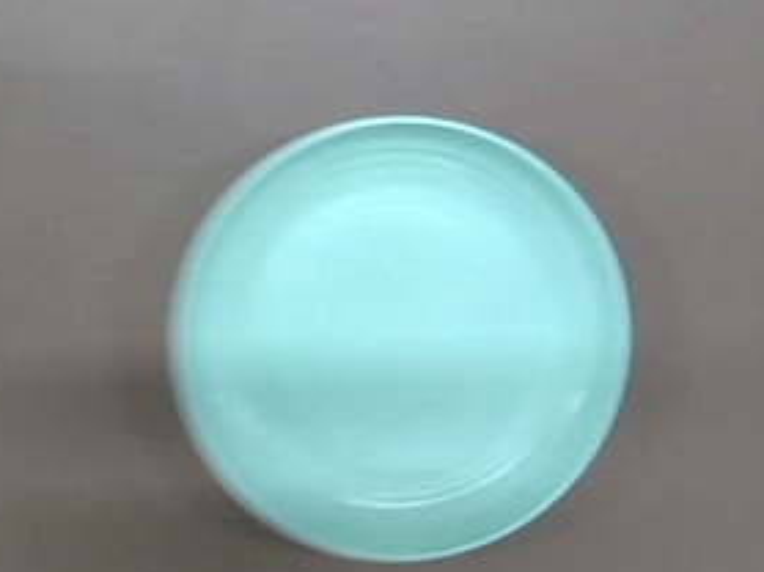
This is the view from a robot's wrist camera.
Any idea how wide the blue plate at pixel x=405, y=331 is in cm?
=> approx. 20.2 cm
